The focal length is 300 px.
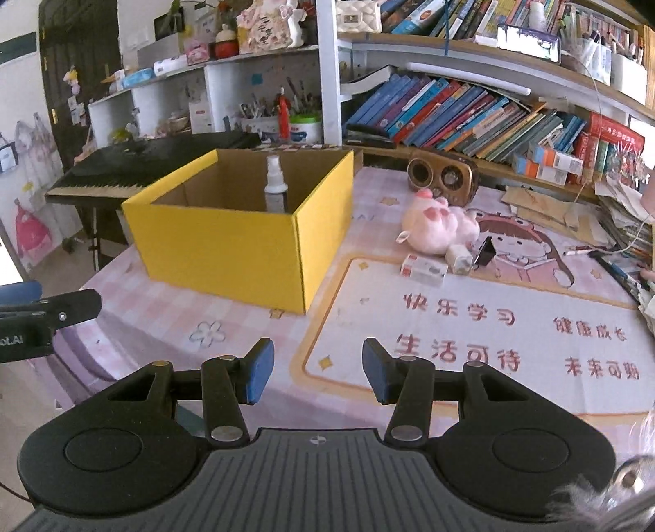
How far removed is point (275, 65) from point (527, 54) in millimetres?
806

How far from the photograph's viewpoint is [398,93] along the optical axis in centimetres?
64.3

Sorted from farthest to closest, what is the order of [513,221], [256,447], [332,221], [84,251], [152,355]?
[84,251] → [513,221] → [332,221] → [152,355] → [256,447]

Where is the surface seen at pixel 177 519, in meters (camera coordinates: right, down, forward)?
(-0.022, 0.038, 0.032)

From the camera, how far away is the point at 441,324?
0.302 meters

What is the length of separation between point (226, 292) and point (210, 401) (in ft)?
0.930

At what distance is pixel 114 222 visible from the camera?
5.411 feet

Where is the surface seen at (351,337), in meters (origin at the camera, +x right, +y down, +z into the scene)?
(0.034, 0.064, 0.297)

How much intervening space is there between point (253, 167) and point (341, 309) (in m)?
0.282

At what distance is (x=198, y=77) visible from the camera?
997 mm

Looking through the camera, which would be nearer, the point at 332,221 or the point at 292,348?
the point at 292,348

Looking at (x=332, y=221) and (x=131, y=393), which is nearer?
(x=131, y=393)

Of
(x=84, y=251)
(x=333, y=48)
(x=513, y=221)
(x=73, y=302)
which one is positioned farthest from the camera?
(x=84, y=251)

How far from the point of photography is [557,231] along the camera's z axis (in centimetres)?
44.5

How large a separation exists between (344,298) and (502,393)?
274mm

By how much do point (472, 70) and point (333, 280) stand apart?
27.10 inches

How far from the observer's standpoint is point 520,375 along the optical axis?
238 millimetres

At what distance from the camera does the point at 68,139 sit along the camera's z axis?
1520mm

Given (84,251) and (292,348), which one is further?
(84,251)

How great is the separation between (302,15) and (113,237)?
1.861 meters

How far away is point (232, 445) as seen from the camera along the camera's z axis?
54 millimetres

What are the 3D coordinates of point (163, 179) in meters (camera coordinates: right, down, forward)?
(-0.211, -0.130, 0.373)

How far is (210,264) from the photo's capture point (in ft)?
1.051
